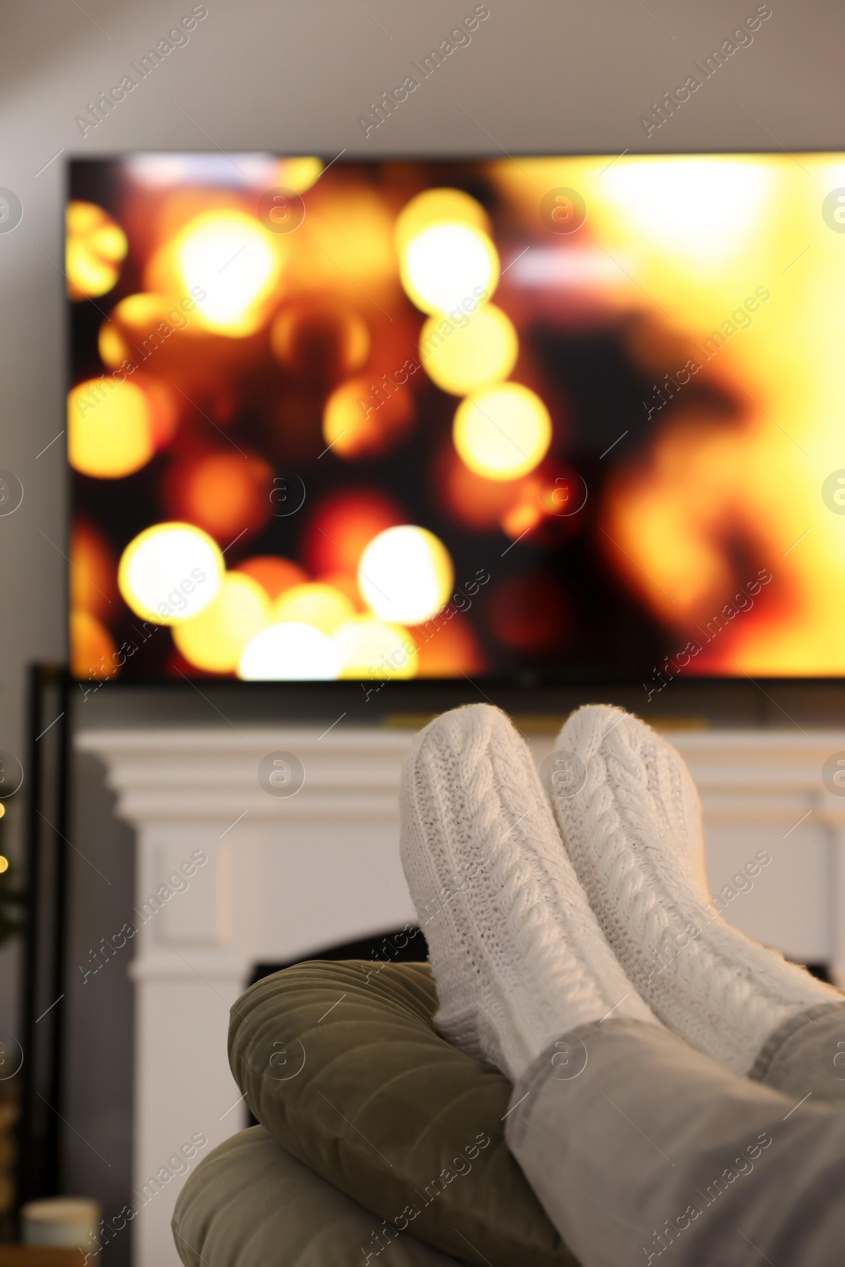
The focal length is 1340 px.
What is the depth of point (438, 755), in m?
0.982
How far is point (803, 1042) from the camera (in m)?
0.759
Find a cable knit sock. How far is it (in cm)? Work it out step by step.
Pixel: (499, 895)
Opposite edges: (443, 715), (545, 1044)
Span in the image = √((545 − 443)² + (1044 − 715)²) = 344 px
Actual span ≈ 23.0 cm
Distance from the camera = focal length × actual span ÷ span in the image = 1340 × 23.0 ÷ 344 = 89.6 cm
